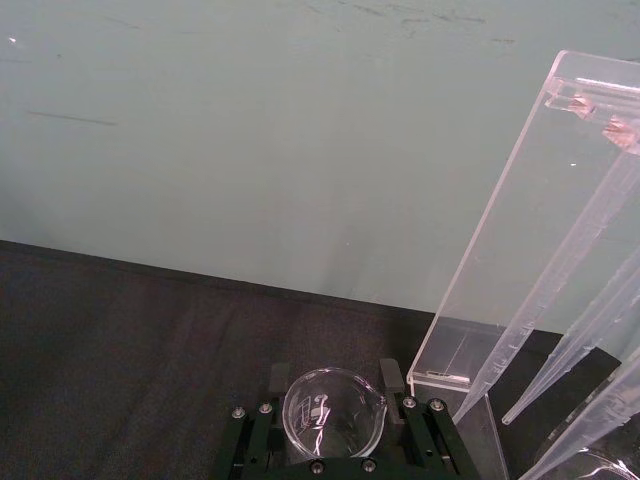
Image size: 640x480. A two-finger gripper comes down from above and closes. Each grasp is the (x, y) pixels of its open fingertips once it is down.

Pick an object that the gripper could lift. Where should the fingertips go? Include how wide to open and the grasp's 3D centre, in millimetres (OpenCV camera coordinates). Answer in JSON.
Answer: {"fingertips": [[530, 347], [589, 388]], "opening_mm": 35, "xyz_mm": [142, 75, 230]}

